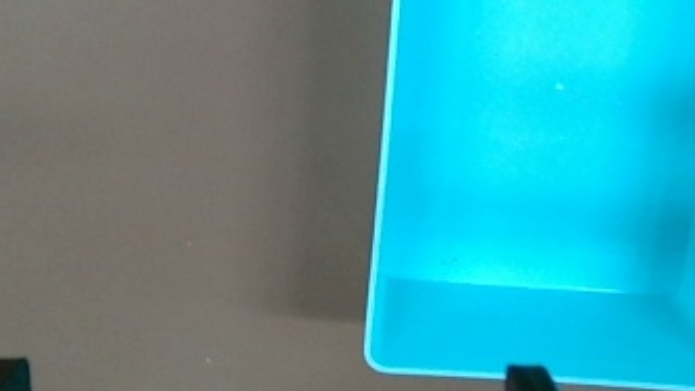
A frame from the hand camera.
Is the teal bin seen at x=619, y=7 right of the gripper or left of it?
right
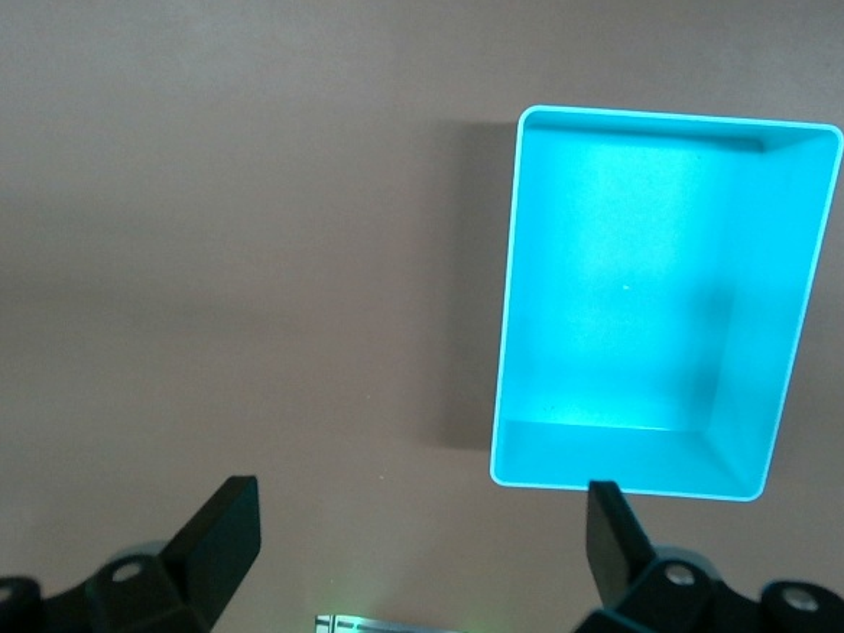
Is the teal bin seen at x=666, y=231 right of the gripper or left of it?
right
